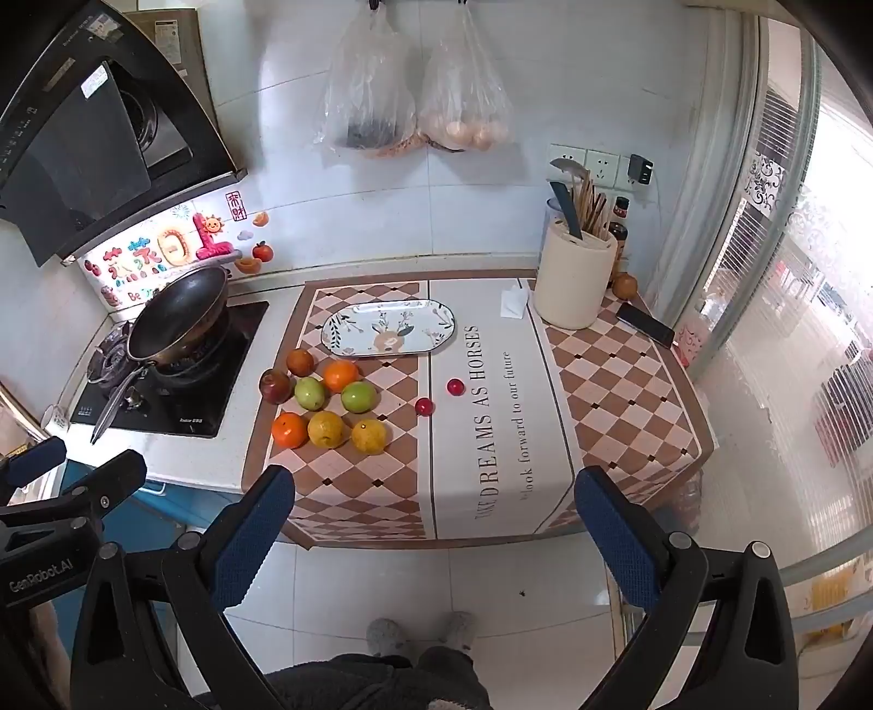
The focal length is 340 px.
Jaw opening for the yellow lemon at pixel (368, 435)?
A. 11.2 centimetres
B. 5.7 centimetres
B
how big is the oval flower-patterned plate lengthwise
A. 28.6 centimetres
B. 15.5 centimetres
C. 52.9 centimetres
A
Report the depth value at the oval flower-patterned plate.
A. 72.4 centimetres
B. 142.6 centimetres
A
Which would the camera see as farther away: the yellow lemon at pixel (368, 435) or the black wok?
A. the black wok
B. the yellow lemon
A
